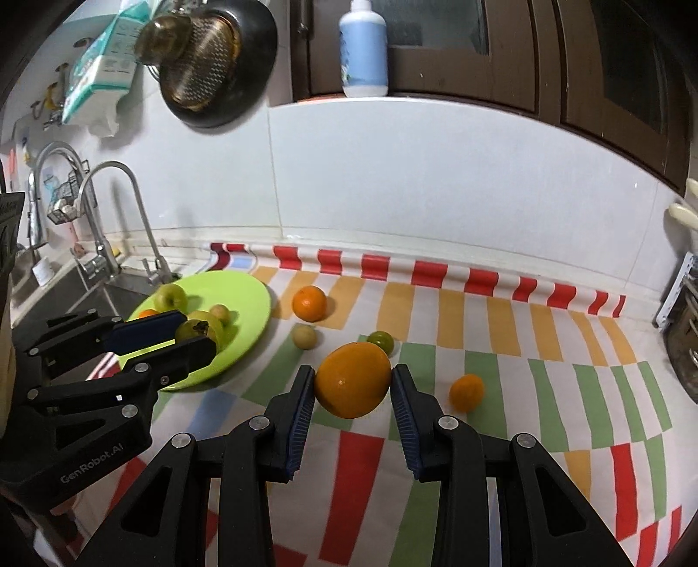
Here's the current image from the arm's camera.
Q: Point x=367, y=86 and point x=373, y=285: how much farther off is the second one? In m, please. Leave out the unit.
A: 0.115
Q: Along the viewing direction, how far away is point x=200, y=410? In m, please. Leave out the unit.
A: 0.210
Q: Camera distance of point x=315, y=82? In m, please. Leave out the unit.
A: 0.302
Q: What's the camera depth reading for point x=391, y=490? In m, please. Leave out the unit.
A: 0.160
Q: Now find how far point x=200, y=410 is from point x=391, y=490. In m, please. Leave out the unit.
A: 0.185
